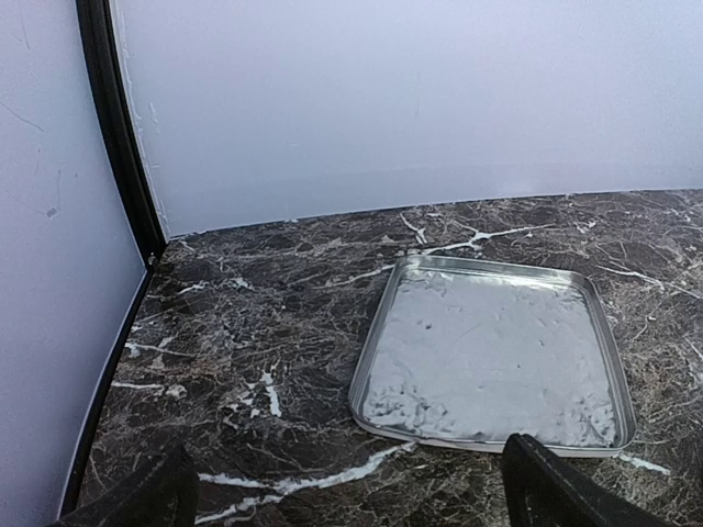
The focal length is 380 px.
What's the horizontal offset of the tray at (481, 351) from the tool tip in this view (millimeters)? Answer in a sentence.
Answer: In the left-right direction, the tray at (481, 351) is displaced from the claw by 97 mm right.
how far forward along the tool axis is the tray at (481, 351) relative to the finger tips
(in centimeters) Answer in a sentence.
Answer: Looking down the gripper's axis, the fingertips are behind the tray at (481, 351) by 14.5 cm.
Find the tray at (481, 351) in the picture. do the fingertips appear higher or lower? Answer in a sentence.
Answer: The fingertips are lower in the picture.
